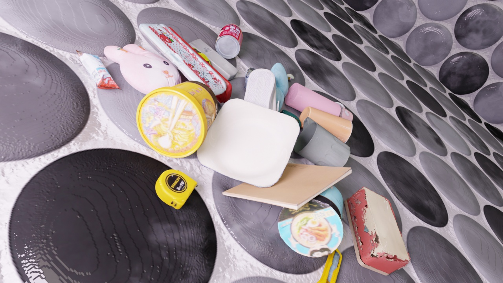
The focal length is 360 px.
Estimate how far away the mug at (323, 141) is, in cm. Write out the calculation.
Opposite edges: (299, 133), (345, 163)
Physical span parallel to the image plane ≈ 13.0 cm
Span in the image = sqrt((345 - 299)^2 + (163 - 133)^2) = 55 px
Depth = focal length * physical span / span in the image = 360 * 13.0 / 55 = 85.1 cm
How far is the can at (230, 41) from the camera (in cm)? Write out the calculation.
Opposite edges: (229, 23), (229, 59)
Physical span parallel to the image plane ≈ 9.6 cm
Span in the image = 59 - 23 = 36 px
Depth = focal length * physical span / span in the image = 360 * 9.6 / 36 = 96.0 cm
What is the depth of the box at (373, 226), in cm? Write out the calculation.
Opposite edges: (358, 190), (388, 274)
Physical span parallel to the image plane ≈ 18.6 cm
Span in the image = sqrt((388 - 358)^2 + (274 - 190)^2) = 89 px
Depth = focal length * physical span / span in the image = 360 * 18.6 / 89 = 75.2 cm
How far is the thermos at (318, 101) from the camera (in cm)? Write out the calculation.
Opposite edges: (288, 91), (351, 121)
Physical span parallel to the image plane ≈ 19.5 cm
Span in the image = sqrt((351 - 288)^2 + (121 - 91)^2) = 70 px
Depth = focal length * physical span / span in the image = 360 * 19.5 / 70 = 100.3 cm
